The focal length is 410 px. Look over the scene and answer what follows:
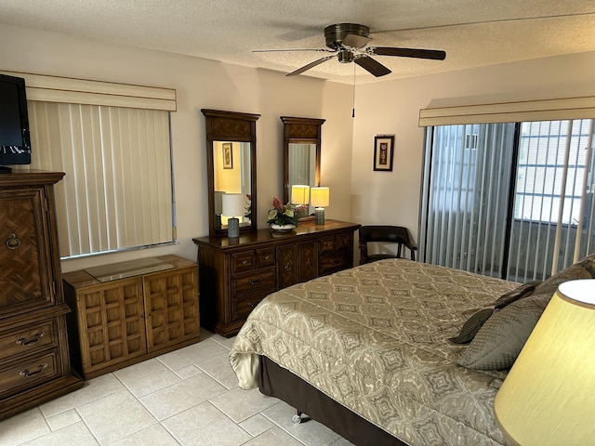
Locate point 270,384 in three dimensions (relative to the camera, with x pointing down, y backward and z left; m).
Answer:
(1.07, -2.75, 0.18)

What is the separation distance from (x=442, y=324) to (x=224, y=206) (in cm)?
243

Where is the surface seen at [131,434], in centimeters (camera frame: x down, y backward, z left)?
(130, -255, 102)

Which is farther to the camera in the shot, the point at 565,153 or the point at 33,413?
the point at 565,153

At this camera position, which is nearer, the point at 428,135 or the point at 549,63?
the point at 549,63

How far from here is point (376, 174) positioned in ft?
17.4

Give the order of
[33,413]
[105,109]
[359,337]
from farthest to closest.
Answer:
[105,109]
[33,413]
[359,337]

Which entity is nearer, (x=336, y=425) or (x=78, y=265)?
(x=336, y=425)

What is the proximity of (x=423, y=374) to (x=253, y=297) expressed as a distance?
233 centimetres

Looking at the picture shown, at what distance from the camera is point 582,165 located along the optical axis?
3.71 m

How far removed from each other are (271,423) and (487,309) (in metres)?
1.52

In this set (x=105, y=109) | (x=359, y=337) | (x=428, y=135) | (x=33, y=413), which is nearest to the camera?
(x=359, y=337)

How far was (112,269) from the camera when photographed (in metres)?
3.41

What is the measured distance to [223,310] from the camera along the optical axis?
3840mm

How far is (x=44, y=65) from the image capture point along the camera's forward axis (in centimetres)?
308

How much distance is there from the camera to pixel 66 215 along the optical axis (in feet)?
10.8

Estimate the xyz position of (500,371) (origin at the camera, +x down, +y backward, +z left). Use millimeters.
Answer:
(655, -1826, -898)

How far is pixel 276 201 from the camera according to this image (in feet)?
14.7

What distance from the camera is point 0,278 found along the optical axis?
262 cm

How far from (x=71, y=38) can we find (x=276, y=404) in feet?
10.3

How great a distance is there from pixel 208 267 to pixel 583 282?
11.2ft

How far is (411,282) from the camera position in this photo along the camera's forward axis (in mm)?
3100

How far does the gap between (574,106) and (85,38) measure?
412cm
